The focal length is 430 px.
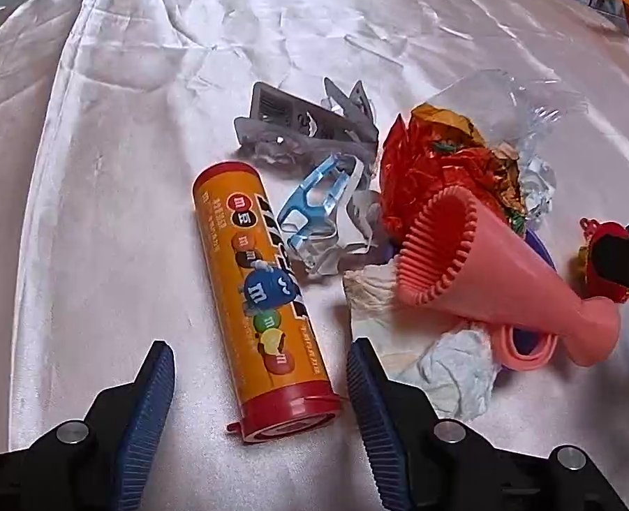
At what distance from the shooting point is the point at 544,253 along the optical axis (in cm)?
16.5

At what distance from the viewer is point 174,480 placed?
0.116m

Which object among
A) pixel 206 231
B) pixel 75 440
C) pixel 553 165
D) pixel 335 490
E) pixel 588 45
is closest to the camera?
pixel 75 440

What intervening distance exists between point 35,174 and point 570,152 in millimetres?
303

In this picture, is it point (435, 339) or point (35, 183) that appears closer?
point (435, 339)

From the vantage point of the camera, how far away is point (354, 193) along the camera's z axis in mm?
154

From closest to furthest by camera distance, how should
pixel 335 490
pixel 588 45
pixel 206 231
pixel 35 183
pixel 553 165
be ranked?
pixel 335 490 → pixel 206 231 → pixel 35 183 → pixel 553 165 → pixel 588 45

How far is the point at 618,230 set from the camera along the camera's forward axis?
0.530 feet

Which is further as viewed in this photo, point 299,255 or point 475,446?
point 299,255

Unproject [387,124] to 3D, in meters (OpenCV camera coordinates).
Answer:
(0.040, -0.069, 0.219)

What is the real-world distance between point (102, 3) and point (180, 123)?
184 mm

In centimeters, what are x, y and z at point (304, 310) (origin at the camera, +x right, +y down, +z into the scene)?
(-0.3, 1.7, 13.2)

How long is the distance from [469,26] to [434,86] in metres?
0.121

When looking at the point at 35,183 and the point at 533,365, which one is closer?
the point at 533,365

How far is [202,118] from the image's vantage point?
20.4cm

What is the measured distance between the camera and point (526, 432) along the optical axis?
139 mm

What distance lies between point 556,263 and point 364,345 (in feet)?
0.408

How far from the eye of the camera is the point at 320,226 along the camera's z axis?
147 millimetres

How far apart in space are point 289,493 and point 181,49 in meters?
0.248

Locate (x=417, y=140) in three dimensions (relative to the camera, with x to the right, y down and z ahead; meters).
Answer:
(0.034, -0.037, 0.136)

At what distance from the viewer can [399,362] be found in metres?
0.122

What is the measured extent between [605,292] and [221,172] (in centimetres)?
17.3

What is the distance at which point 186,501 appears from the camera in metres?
0.113
